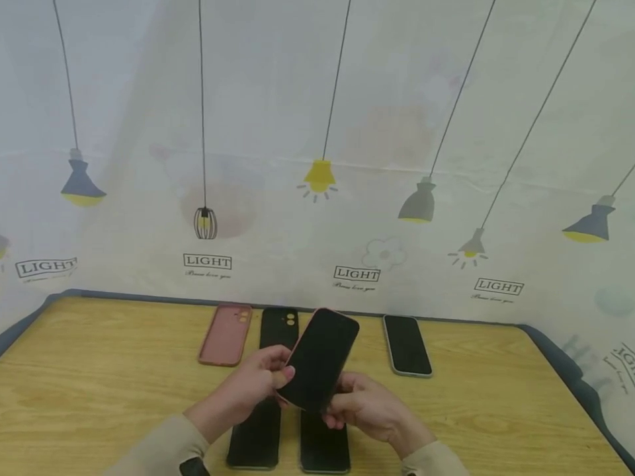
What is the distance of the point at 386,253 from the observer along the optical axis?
0.647 meters

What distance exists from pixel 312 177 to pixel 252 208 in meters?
0.123

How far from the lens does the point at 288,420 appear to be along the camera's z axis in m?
0.488

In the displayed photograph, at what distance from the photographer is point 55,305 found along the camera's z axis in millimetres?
634

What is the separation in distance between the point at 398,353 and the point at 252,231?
429 millimetres

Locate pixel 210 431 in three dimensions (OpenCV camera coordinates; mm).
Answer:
(-123, 246, 374)

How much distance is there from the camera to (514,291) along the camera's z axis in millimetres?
696

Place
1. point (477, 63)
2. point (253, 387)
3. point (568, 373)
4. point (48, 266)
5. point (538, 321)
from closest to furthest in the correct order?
1. point (253, 387)
2. point (477, 63)
3. point (48, 266)
4. point (568, 373)
5. point (538, 321)

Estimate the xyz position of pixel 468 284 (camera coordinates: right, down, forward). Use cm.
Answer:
(30.8, 10.7, 69.5)

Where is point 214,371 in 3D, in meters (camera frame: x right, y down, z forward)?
(-0.175, 0.252, 0.557)

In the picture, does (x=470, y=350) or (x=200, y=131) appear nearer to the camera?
(x=200, y=131)

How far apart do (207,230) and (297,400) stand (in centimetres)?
45.1

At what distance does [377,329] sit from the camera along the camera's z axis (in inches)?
27.07

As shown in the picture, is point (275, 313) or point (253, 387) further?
point (275, 313)

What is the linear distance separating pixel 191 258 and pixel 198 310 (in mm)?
128

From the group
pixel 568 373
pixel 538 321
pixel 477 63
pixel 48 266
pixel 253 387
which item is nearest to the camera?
pixel 253 387

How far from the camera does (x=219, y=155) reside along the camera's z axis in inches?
20.77

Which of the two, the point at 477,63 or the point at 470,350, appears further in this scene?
the point at 470,350

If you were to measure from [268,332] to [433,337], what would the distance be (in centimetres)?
33.4

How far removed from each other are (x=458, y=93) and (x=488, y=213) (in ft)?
0.786

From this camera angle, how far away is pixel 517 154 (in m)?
0.548

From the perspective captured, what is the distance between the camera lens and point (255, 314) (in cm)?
67.5

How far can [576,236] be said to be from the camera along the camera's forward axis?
0.610 metres
